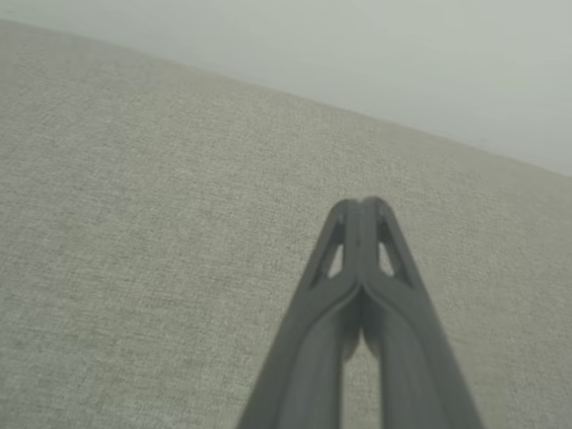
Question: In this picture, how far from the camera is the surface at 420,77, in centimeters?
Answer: 61.2 cm.

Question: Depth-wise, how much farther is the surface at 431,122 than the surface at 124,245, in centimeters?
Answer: 38.5 cm.

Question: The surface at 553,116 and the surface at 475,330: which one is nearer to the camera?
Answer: The surface at 475,330.

